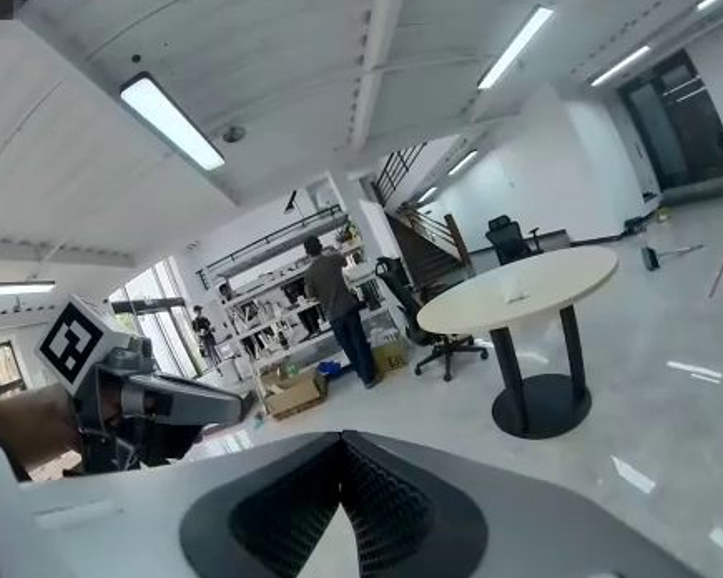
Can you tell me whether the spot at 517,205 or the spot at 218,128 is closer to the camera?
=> the spot at 218,128
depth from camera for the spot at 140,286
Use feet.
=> 18.6 feet
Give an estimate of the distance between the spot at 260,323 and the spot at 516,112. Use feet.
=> 18.7 feet
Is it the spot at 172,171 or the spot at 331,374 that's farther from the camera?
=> the spot at 331,374
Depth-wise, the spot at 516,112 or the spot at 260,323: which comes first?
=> the spot at 260,323
